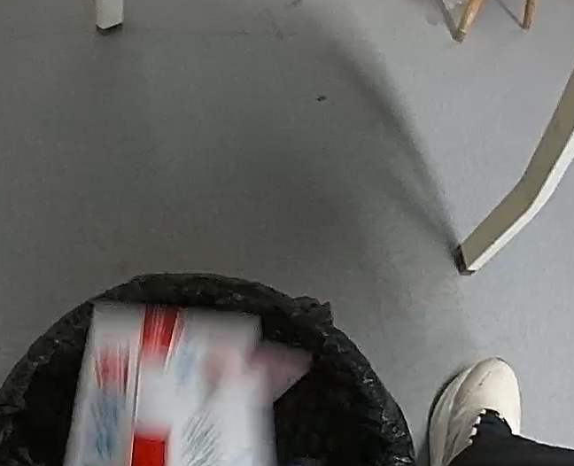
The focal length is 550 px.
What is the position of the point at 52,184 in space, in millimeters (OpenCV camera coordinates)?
(-292, -70, 650)

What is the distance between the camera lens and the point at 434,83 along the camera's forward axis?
0.992 metres

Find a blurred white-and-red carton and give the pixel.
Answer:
(165, 449)

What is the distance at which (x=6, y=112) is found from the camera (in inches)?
27.53

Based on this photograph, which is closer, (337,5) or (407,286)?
(407,286)

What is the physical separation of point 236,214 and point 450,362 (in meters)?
0.331

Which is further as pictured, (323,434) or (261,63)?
(261,63)

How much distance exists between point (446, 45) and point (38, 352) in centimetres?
106.0

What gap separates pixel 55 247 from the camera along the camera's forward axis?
60.1 centimetres

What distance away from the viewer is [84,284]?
0.585m

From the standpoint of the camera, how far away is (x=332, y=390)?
0.355 meters

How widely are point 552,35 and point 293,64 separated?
0.927 metres

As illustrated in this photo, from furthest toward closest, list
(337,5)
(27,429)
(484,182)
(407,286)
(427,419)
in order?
(337,5) > (484,182) > (407,286) > (427,419) > (27,429)

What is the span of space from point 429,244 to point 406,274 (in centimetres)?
7.2

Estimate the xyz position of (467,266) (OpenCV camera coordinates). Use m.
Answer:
(0.256, 0.037, 0.744)

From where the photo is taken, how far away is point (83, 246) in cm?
61.1

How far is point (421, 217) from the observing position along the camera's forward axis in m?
0.785

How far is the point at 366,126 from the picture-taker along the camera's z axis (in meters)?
0.859
